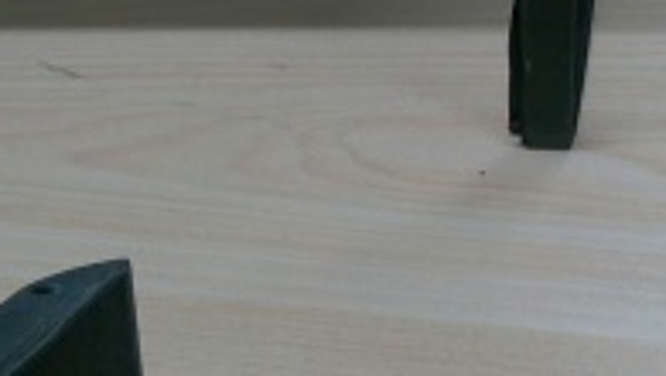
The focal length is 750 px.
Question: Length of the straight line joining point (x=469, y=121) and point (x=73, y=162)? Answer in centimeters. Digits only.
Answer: 12.7

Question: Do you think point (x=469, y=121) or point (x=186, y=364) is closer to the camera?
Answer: point (x=186, y=364)

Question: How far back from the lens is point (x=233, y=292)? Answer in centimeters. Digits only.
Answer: 18.6

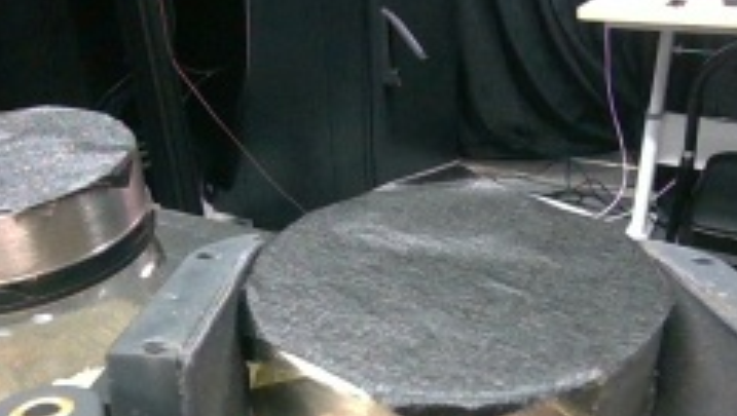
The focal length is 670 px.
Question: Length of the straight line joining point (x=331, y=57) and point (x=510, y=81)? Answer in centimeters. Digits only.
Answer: 79.9

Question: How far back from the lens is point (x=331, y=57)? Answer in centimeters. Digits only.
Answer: 167.1

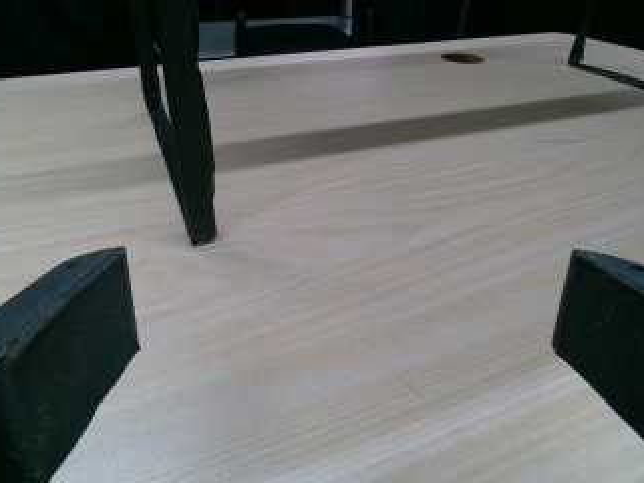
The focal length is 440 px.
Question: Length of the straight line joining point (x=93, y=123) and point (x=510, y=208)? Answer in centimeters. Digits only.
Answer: 30.1

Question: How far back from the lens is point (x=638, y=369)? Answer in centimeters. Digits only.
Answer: 7.3

